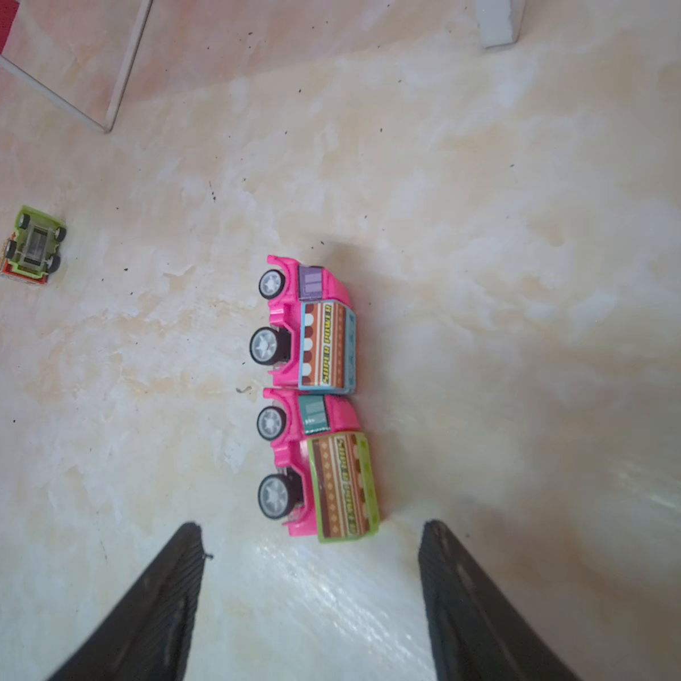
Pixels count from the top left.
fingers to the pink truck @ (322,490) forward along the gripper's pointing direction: 2cm.
